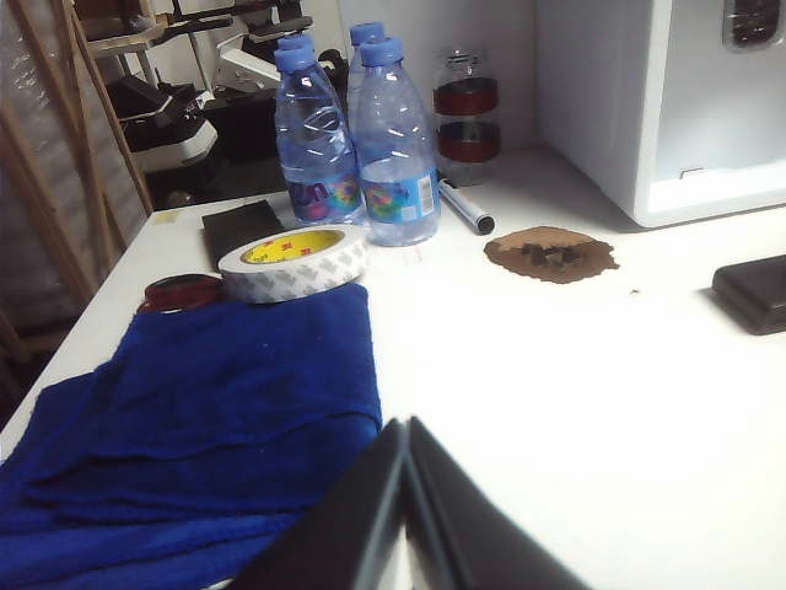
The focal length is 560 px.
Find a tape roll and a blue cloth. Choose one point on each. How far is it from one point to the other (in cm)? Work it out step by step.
Tape roll: at (290, 264), depth ≈ 39.6 cm
Blue cloth: at (170, 457), depth ≈ 28.0 cm
Offset in the image plane ≈ 11.0 cm
Depth offset = 39.6 - 28.0 = 11.6 cm
Straight-line distance = √(offset in the image plane² + depth offset²) = √(11.0² + 11.6²) = 16.0 cm
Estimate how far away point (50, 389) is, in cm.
36.0
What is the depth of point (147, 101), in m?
2.289
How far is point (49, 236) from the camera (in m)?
1.489
